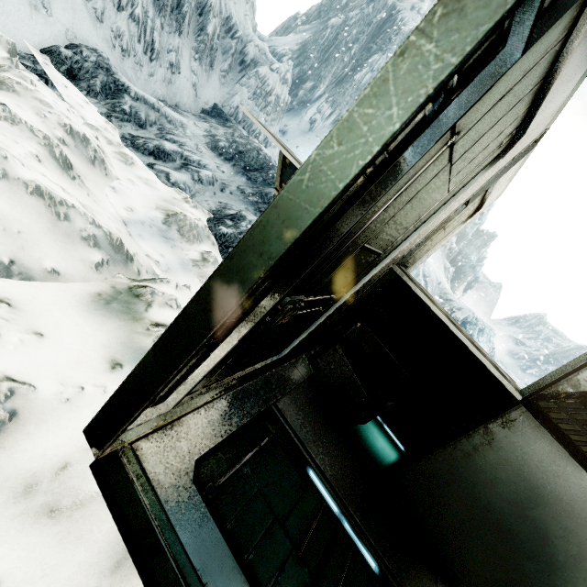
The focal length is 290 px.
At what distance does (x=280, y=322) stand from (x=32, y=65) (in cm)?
1440

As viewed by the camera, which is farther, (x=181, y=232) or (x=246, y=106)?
(x=246, y=106)

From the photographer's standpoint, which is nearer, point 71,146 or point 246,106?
point 71,146

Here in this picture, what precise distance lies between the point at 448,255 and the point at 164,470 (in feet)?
137

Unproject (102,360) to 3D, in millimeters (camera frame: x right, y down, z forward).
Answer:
(-2434, 858, 3736)

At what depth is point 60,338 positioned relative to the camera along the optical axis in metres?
3.57

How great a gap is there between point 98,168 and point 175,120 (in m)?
7.50

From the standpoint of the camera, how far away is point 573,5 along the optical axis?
75 cm

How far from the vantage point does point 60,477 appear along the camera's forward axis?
2.62 m

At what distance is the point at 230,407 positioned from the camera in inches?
80.0

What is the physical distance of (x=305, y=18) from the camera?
38125 millimetres

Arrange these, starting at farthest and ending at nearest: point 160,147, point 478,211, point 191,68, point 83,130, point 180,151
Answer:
point 191,68 → point 180,151 → point 160,147 → point 83,130 → point 478,211

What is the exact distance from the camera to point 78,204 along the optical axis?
542 centimetres

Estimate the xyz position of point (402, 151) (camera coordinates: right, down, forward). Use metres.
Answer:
(0.34, -0.44, 0.92)

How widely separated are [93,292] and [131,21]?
15.7 meters

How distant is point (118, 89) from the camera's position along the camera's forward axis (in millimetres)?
11633

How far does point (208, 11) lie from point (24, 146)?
55.9 feet

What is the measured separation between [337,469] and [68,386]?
2916mm

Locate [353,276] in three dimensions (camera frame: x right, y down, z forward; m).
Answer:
(0.38, -0.11, 1.87)

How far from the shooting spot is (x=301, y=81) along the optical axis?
3231 centimetres

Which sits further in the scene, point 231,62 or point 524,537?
point 231,62

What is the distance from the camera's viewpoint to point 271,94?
804 inches

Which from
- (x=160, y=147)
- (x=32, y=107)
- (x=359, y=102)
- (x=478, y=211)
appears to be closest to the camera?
(x=359, y=102)
